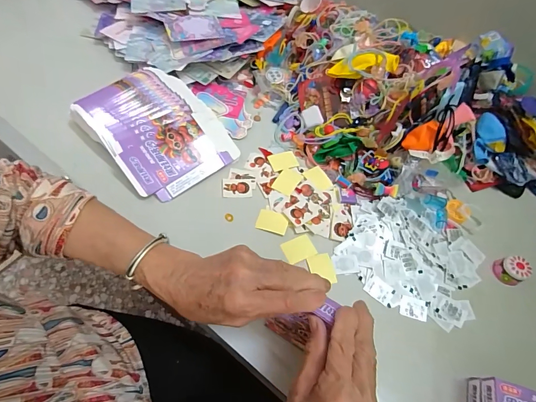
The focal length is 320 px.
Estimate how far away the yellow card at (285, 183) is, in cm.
44.4
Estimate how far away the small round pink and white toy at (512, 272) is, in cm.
39.9
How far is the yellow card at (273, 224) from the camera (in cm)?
41.5
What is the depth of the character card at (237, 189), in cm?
43.8
